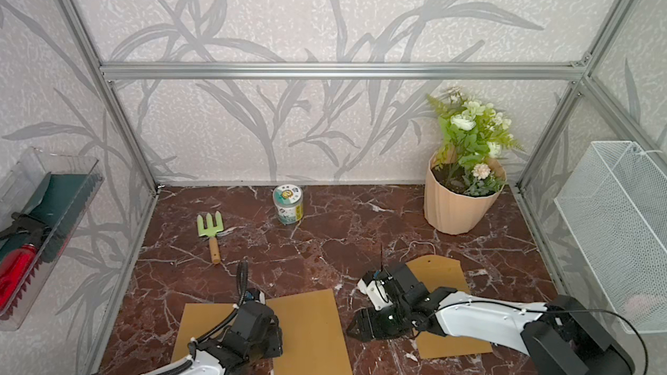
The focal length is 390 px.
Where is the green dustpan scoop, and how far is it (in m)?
(62, 194), 0.763 m
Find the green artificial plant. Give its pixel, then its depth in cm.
(476, 137), 92.8 cm
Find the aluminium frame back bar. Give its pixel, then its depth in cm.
(576, 70), 95.3 cm
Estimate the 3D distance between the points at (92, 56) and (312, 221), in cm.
67.9
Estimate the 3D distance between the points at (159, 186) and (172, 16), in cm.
53.9
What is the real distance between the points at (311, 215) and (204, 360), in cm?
61.5
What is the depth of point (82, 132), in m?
0.93
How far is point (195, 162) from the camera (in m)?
1.21
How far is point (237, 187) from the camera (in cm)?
122.6
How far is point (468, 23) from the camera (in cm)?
89.9
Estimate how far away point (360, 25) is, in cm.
90.3
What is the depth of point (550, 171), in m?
1.15
